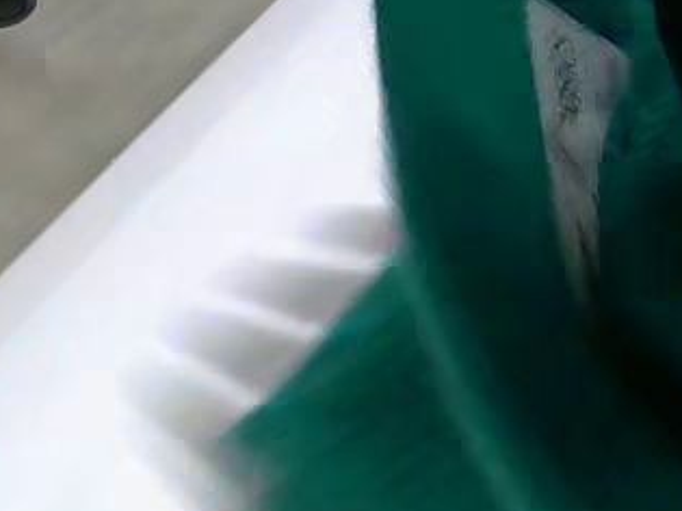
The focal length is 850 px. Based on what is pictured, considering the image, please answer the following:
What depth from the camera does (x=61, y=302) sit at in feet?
1.295

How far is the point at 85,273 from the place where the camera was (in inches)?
15.79

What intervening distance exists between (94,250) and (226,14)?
27.2 centimetres

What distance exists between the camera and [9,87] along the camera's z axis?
559 mm

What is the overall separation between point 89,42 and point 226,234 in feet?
1.100

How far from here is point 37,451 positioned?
274mm

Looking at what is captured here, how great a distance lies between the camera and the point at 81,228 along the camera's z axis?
0.497 meters

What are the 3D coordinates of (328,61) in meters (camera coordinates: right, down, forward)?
(-0.007, -0.090, 0.397)

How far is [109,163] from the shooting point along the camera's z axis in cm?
59.7

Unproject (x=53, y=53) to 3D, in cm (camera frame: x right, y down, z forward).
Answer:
(-19.8, -14.0, 57.1)

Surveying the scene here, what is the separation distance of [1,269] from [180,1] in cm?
23.3

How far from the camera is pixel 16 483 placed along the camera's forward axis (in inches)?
10.46

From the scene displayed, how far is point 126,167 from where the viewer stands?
54.4 centimetres

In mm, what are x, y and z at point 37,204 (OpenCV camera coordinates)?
(-211, -36, 575)

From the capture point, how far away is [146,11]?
0.602m
